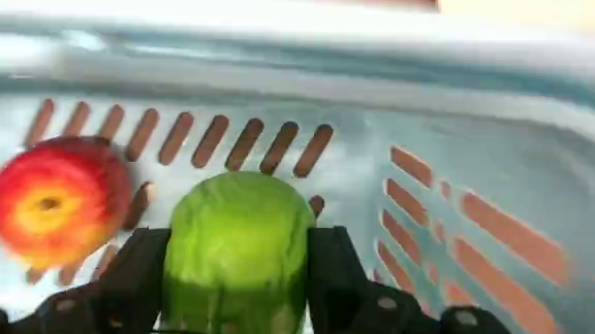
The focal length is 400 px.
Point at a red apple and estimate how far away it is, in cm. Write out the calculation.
Pixel: (61, 195)
Edge pixels: (24, 151), (96, 248)
Size in pixels = √((96 - 24)² + (248 - 151)²) = 121 px
Actual size ≈ 6.2 cm
Distance from the camera = focal length · actual size / size in pixels = 400 · 6.2 / 121 = 20.5 cm
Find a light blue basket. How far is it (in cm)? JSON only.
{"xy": [453, 169], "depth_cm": 16.3}
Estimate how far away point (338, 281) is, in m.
0.106
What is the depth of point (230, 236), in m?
0.120
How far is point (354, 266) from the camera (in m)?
0.114
